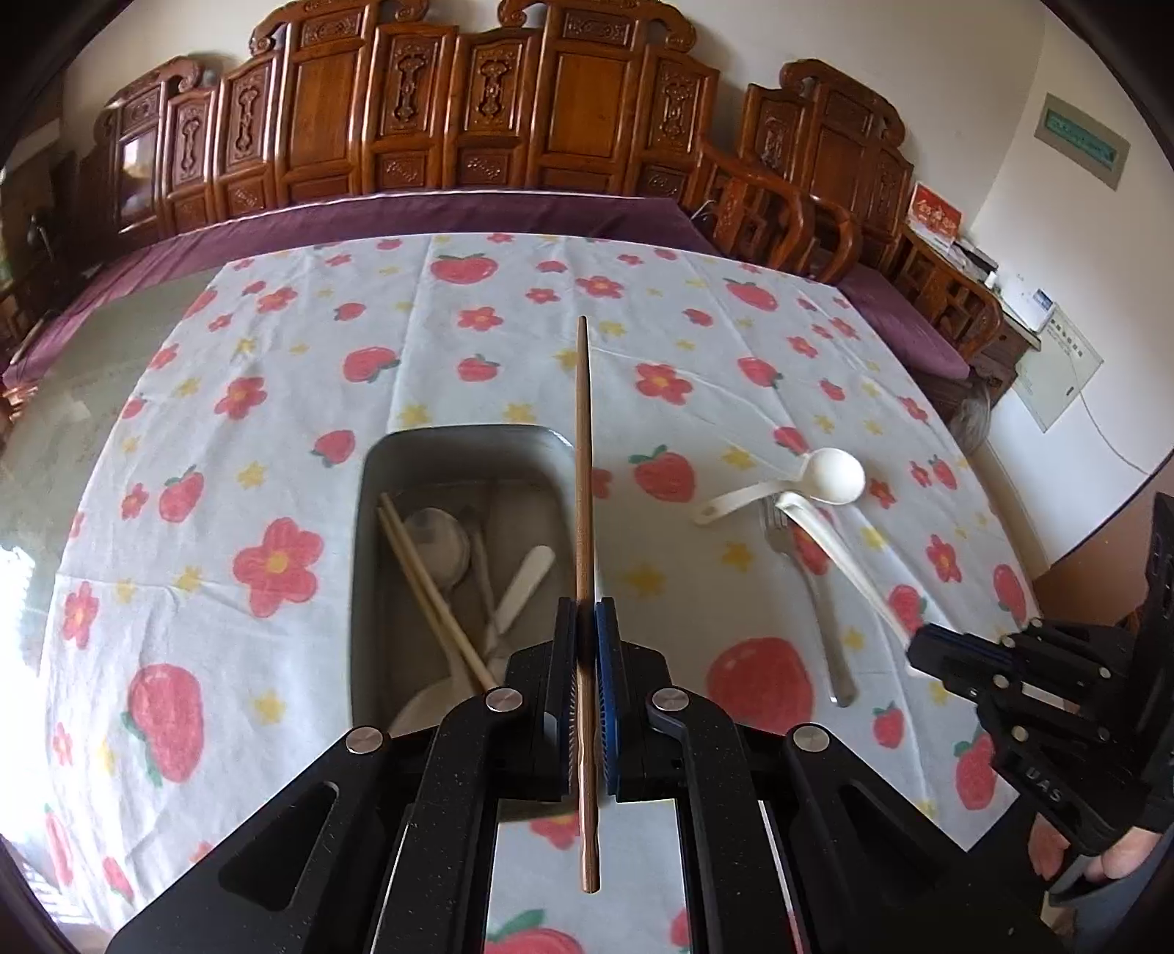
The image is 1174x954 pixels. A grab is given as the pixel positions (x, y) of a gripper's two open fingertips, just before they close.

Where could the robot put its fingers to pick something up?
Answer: [[784, 467], [789, 527]]

